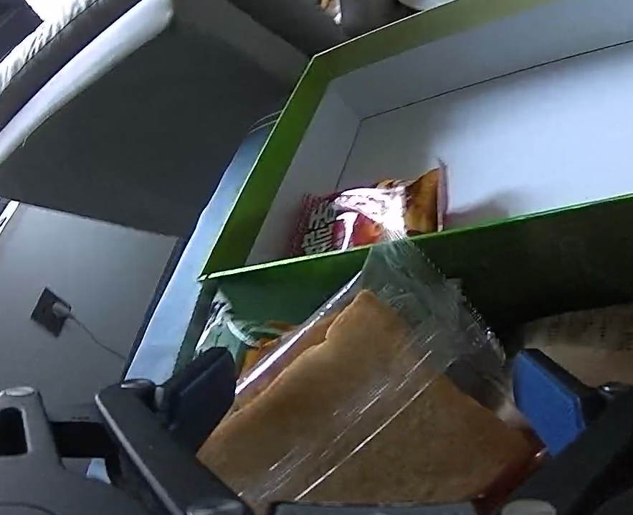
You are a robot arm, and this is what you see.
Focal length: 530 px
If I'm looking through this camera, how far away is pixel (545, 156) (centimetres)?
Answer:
26.9 cm
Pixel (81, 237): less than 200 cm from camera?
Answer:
yep
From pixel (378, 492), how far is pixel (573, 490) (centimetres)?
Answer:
7.8 cm
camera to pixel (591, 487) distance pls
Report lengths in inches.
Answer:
2.4 in
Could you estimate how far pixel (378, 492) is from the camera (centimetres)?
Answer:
13.0 cm
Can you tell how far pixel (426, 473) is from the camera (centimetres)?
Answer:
13.0 cm
